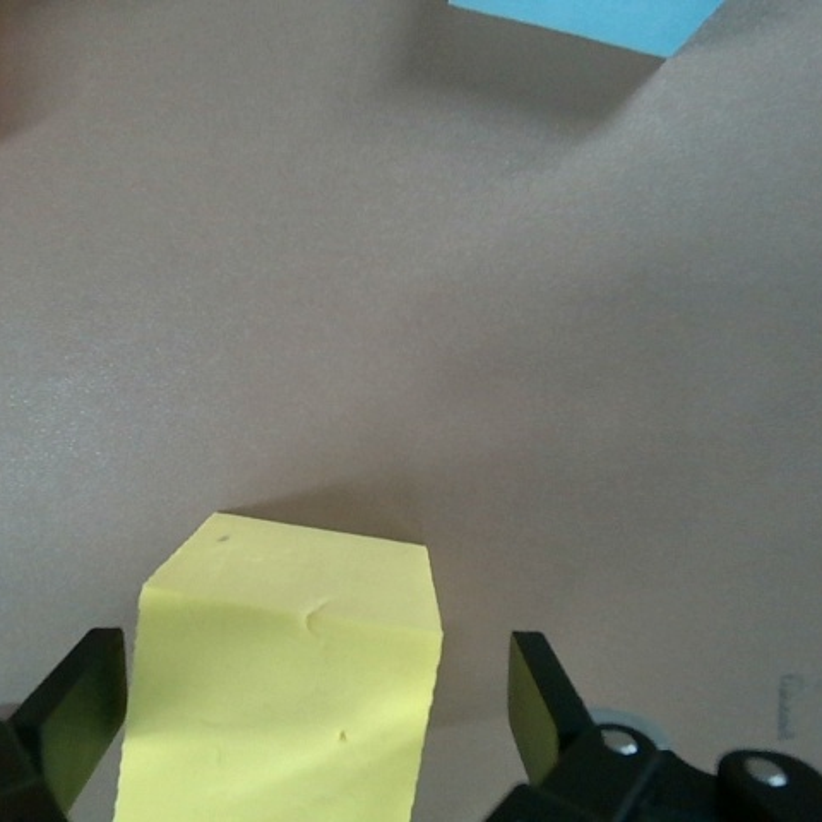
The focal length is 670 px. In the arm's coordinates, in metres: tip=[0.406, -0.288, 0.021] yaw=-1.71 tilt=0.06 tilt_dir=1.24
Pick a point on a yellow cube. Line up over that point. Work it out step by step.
Yellow cube: at (285, 677)
Where the gripper would land: (316, 669)
Offset right in the image ≈ -0.002 m
Offset up in the image ≈ 0.013 m
Image right, in the arm's axes = (cos(yaw), sin(yaw)) = (cos(-1.71), sin(-1.71)) = (-0.139, -0.990)
Image up, in the arm's axes = (-sin(yaw), cos(yaw)) = (0.990, -0.139)
Move = offset right * image right + offset up * image up = -0.002 * (-0.139, -0.990) + 0.013 * (0.990, -0.139) = (0.013, 0.000) m
Goal = tip + move = (0.406, -0.288) + (0.013, 0.000) = (0.419, -0.288) m
Distance to move = sqrt(0.013^2 + 0.000^2) = 0.013 m
Lined up before moving (within 0.02 m)? 0.013 < 0.02, so yes
